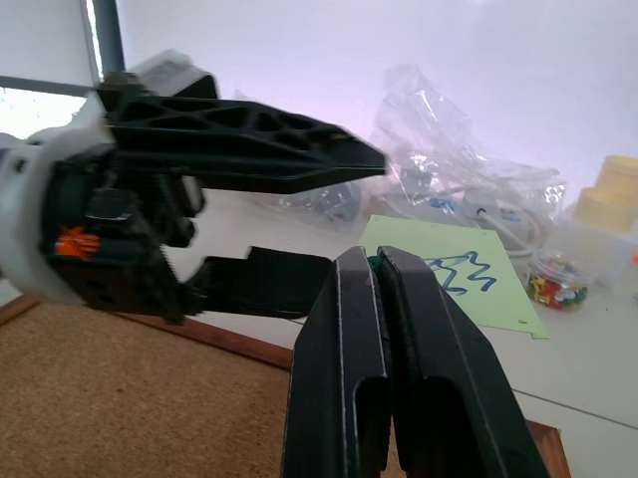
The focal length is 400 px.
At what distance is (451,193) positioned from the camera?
1.579 feet

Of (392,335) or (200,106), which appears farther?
(200,106)

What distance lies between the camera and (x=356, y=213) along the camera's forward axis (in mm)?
528

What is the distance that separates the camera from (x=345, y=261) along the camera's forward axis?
0.271ft

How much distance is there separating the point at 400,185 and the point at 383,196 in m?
0.026

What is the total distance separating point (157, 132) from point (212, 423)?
172mm

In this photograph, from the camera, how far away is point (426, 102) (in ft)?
1.661

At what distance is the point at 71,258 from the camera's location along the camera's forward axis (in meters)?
0.118

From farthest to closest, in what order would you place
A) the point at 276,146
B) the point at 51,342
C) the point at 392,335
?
the point at 51,342 → the point at 276,146 → the point at 392,335

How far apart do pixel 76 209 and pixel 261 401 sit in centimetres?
16.3

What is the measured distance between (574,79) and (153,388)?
60.7cm

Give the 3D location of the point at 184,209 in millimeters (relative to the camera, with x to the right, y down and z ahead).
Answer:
(-49, -11, 148)

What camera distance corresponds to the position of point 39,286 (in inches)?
4.79

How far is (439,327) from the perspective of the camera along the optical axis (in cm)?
6.4

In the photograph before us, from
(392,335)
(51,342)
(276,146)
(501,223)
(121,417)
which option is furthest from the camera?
(501,223)

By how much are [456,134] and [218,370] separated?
408mm

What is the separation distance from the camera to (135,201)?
0.403 feet

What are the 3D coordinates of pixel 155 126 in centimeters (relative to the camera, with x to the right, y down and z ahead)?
(-4.7, -3.3, 11.4)

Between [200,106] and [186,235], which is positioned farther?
[186,235]

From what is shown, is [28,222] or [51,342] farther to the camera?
[51,342]

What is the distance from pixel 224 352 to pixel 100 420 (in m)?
0.083

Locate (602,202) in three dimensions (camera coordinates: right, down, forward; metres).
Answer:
(0.325, -0.041, 0.434)

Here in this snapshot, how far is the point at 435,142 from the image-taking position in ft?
1.627
